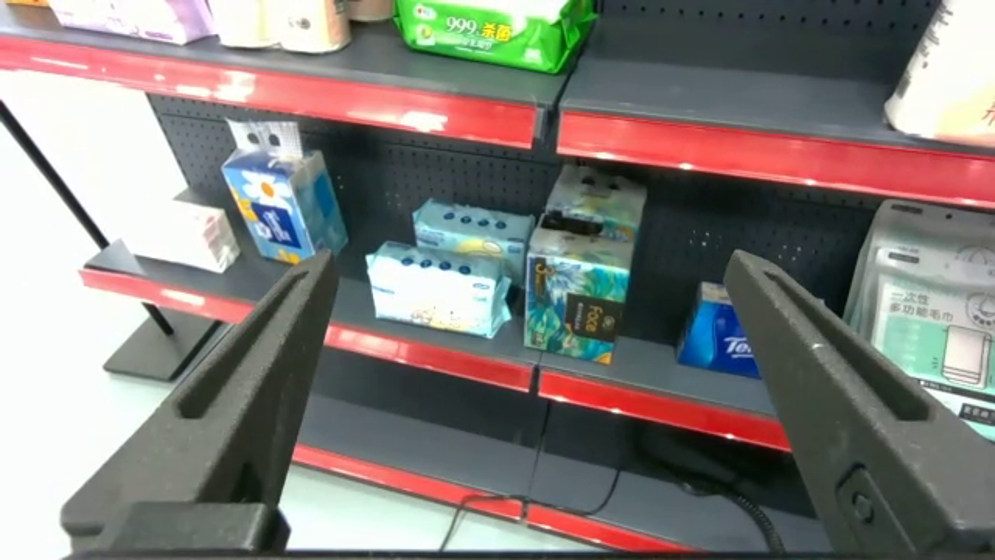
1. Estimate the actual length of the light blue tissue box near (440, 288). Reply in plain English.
It comes to about 7.9 in.
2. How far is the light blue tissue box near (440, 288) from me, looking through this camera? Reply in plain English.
Somewhere near 28.7 in.
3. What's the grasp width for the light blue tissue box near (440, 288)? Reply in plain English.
Probably around 4.6 in.
